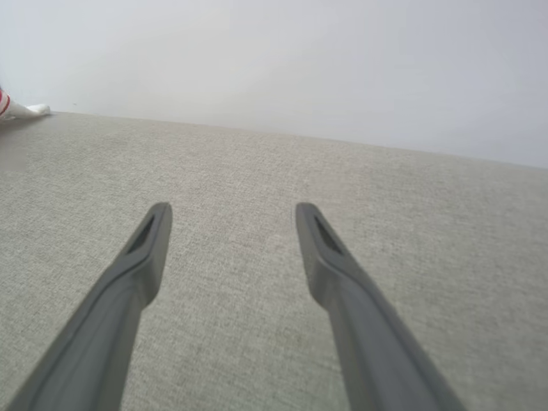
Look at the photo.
Query: Tell me if the spot at <137, 272> is farther away than the pale wall at <268, 49>.
(a) Yes
(b) No
Result: (b) No
Query: farther from camera: the spot at <46, 63> than the spot at <238, 140>?
(a) No
(b) Yes
Result: (b) Yes
Query: For the log: distance between the spot at <473, 99> and the pale wall at <268, 49>?
(a) 649 mm
(b) 299 mm
Result: (b) 299 mm
